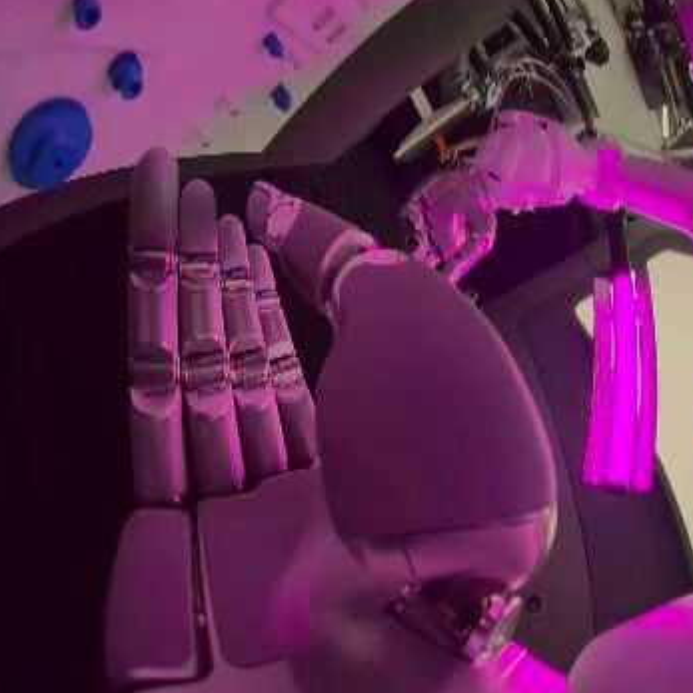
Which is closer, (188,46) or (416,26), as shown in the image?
(188,46)

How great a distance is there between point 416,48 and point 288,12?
1.021ft

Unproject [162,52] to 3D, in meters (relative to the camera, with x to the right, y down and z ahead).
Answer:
(-0.123, -0.154, 0.108)

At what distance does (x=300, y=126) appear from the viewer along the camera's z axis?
37.4 centimetres

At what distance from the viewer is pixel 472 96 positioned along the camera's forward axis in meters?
1.17

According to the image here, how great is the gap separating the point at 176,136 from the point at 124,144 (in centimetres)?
5.7

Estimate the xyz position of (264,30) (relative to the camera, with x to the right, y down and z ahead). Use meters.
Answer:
(-0.067, -0.208, 0.153)

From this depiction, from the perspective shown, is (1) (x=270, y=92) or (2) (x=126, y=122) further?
(1) (x=270, y=92)

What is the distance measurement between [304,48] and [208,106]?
0.361 feet

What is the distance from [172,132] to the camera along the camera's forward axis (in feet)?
0.61

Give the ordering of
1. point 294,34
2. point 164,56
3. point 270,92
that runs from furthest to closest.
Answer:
point 270,92
point 294,34
point 164,56

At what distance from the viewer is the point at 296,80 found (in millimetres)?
250

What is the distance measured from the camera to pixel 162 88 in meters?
0.14

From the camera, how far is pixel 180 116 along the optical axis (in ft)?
0.58

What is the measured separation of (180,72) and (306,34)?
0.12 meters

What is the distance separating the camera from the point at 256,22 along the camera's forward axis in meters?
0.14

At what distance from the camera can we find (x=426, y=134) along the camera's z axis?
4.467 feet
